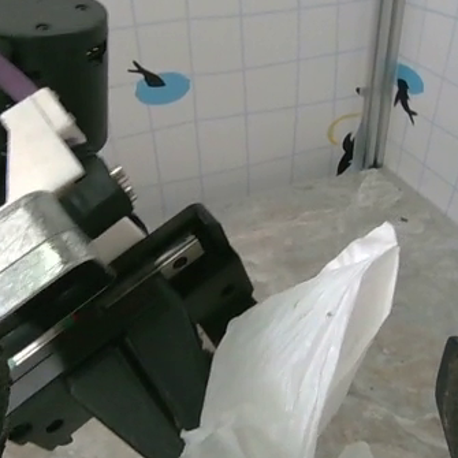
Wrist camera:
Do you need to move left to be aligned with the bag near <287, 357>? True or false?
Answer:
False.
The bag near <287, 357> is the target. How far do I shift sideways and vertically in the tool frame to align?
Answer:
Right 1.7 cm, down 3.0 cm.
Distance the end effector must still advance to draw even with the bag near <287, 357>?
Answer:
3.3 cm.
